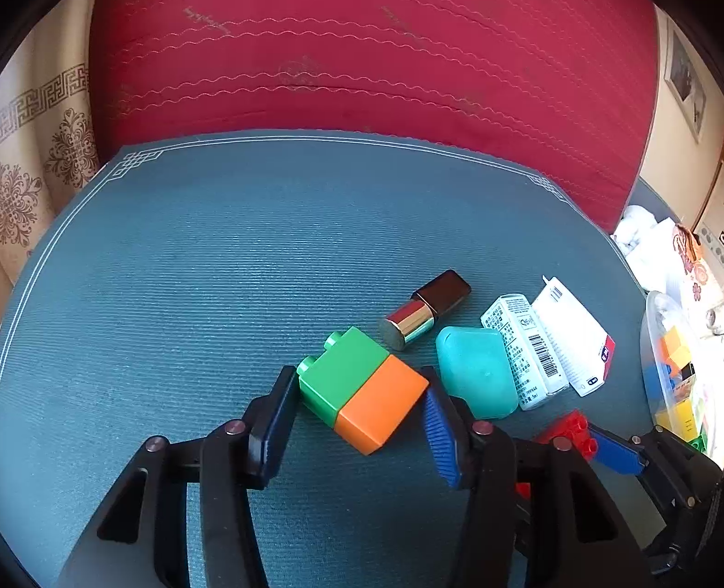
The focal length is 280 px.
Which is nearer to us in this shot, the blue-green mat at (176, 269) or the spot at pixel (452, 349)?
(1) the blue-green mat at (176, 269)
(2) the spot at pixel (452, 349)
(2)

Which sits closer to the camera, the spot at pixel (119, 218) or the spot at pixel (300, 409), in this frame?
(1) the spot at pixel (119, 218)
(2) the spot at pixel (300, 409)
(2)

please estimate depth for the spot at pixel (438, 423)
(1) 5cm
(2) 8cm
(3) 14cm
(2)

Estimate how far from the lens the spot at pixel (409, 226) is.
(1) 23cm
(2) 34cm
(1)

Straight-line distance, the spot at pixel (409, 226) to the blue-green mat at (176, 269)?
(1) 77cm
(2) 18cm
(3) 37cm
(2)

If I'm looking through this camera, how far away is the spot at pixel (561, 328)?
(1) 15cm
(2) 9cm
(3) 5cm
(1)

Depth reading at the spot at pixel (226, 320)?
(1) 7cm
(2) 14cm
(2)

